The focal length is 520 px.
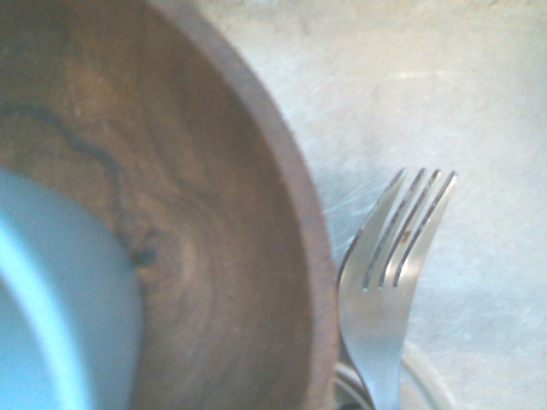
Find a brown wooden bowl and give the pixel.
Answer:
(205, 213)

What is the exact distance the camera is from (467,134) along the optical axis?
182mm

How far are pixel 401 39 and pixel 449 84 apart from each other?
23mm

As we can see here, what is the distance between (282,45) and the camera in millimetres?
181

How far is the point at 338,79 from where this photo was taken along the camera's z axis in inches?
7.13

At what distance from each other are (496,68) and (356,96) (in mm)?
49

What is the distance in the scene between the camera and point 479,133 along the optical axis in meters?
0.182

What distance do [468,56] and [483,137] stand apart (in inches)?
1.13

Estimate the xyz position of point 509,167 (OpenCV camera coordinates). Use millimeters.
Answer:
(82, -11, 182)

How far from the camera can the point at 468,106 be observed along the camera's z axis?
18.2 cm

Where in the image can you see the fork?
(391, 282)

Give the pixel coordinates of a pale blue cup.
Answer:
[51,300]

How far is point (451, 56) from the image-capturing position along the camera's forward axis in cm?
18.2

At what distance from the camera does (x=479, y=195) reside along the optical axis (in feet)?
0.598

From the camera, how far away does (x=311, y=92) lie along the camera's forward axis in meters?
0.181

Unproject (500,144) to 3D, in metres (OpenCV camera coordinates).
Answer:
(0.079, -0.019, 0.182)

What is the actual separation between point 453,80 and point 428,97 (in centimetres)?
1.0
